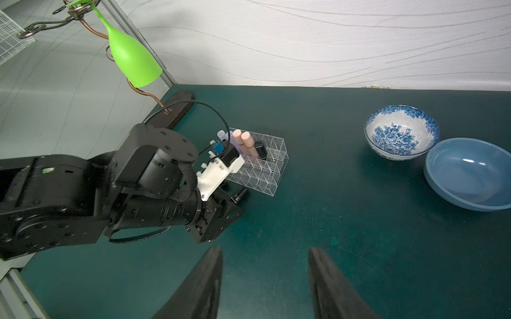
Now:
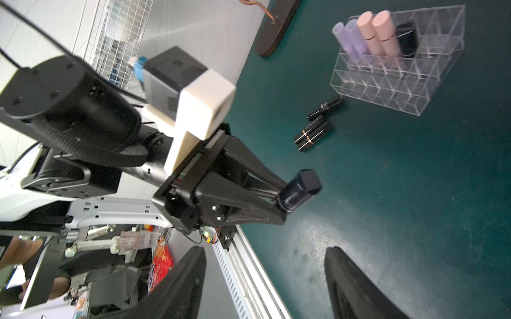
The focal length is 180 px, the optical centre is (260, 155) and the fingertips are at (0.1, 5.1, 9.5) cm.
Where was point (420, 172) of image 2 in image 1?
[278, 235]
